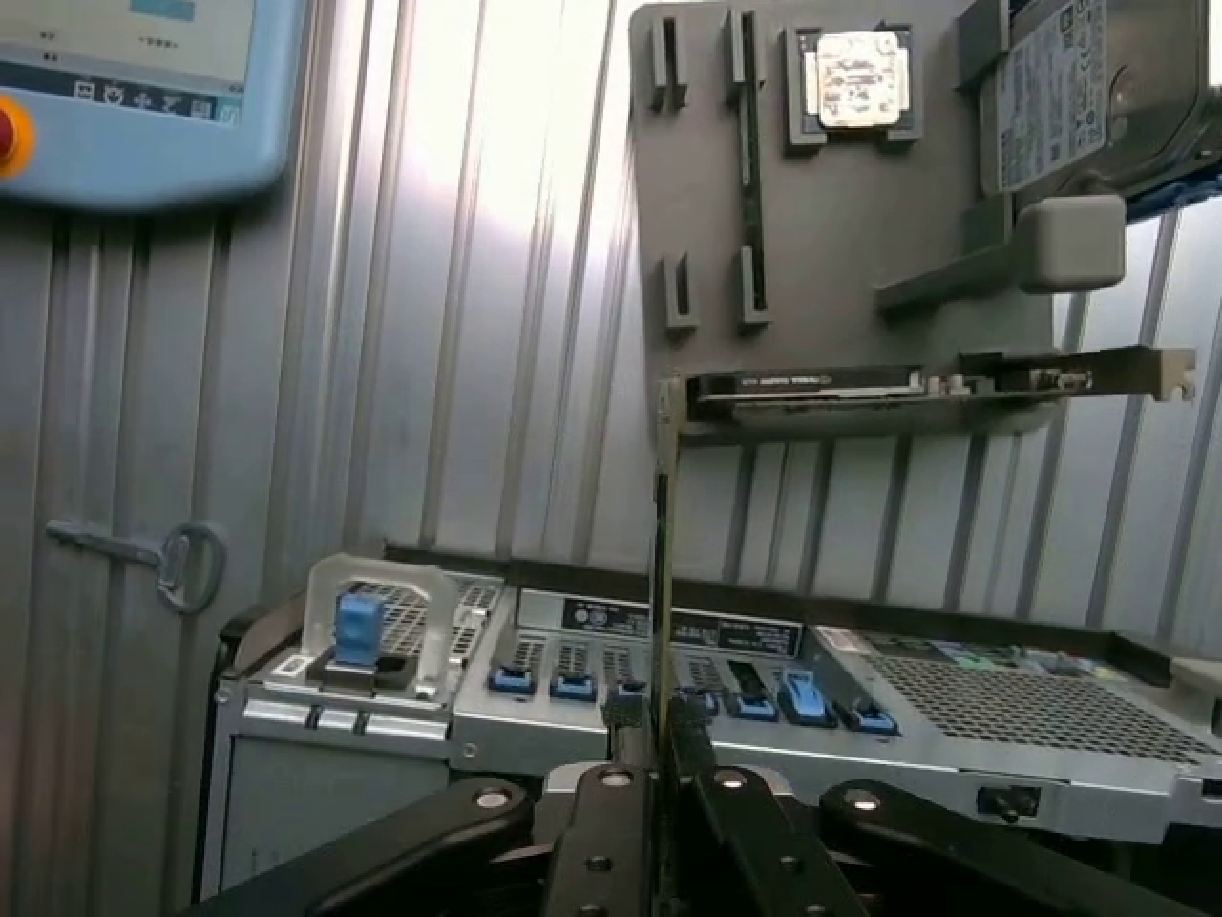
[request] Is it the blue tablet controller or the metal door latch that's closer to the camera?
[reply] The blue tablet controller
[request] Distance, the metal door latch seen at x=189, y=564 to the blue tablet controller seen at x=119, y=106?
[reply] ~21.9 cm
